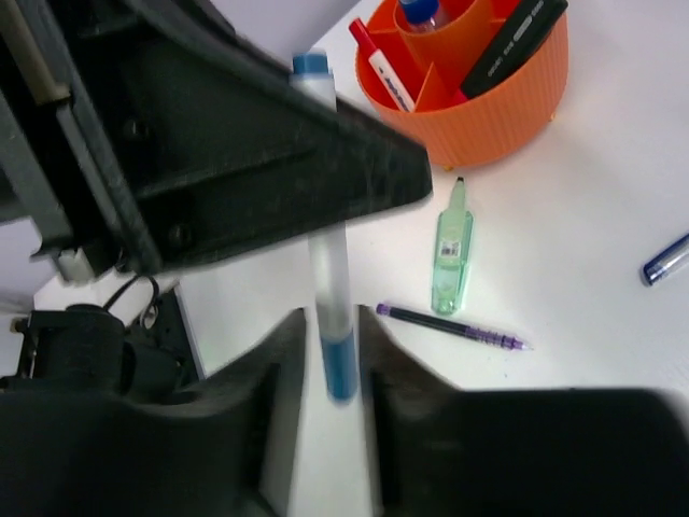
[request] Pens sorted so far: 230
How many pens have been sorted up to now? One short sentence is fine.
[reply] So far, 230 pens have been sorted.
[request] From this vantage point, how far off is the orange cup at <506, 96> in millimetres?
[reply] 267
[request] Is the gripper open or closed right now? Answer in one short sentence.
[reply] The gripper is closed on a white and blue pen.
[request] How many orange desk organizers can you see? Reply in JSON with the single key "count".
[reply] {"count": 1}
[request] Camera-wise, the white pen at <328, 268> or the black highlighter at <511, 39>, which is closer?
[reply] white pen
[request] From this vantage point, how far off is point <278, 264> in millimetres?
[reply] 428
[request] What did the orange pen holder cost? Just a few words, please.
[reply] Can't tell from a photo.
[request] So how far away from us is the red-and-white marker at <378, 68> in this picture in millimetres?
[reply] 328
